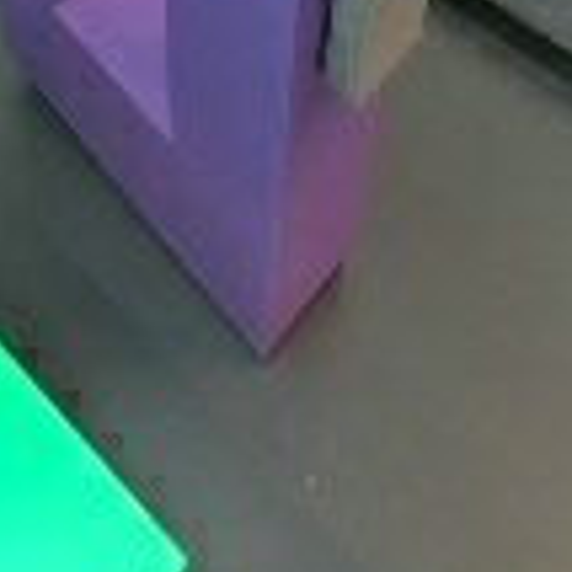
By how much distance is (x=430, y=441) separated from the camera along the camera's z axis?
0.634 feet

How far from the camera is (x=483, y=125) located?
0.23 m

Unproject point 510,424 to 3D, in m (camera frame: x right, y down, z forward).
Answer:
(0.050, 0.023, 0.196)

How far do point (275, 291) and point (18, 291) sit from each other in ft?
0.21

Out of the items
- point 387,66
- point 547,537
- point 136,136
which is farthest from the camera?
point 136,136

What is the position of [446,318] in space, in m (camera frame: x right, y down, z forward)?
(0.038, 0.005, 0.206)

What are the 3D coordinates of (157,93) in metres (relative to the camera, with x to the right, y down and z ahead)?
(-0.031, -0.035, 0.198)

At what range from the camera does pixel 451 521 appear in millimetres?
186

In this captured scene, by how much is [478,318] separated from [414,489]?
3.7 centimetres

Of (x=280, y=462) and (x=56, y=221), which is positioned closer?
(x=280, y=462)

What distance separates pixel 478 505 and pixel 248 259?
0.06 m

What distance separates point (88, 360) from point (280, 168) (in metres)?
0.07

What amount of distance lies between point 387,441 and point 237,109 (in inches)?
2.65

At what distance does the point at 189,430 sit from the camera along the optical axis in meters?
0.19

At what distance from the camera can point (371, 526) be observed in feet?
0.61

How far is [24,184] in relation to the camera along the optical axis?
21.6 centimetres

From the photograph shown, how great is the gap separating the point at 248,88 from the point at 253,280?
0.148 feet

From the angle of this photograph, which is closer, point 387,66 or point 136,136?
point 387,66

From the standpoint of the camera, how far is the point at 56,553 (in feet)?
0.44

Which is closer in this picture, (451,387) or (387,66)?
(387,66)

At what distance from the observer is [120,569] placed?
134 millimetres

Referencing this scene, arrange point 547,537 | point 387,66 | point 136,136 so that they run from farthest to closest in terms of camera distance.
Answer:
point 136,136 → point 547,537 → point 387,66

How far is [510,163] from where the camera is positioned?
0.741 ft
